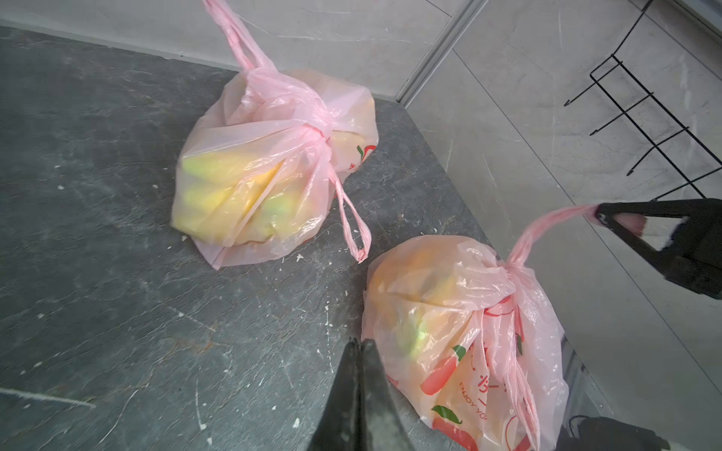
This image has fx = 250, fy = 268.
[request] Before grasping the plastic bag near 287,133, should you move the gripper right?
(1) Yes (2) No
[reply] (2)
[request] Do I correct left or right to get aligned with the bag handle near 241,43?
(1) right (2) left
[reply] (2)
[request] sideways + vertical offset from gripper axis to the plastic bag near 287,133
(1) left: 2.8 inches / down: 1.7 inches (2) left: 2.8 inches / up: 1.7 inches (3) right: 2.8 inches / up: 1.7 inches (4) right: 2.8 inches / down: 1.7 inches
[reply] (2)
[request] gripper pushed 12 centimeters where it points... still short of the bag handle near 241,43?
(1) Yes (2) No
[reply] (1)
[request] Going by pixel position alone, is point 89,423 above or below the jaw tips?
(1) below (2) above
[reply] (1)
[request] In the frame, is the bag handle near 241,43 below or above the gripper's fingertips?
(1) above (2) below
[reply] (1)
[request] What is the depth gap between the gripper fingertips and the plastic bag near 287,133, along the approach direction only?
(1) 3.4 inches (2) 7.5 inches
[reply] (2)
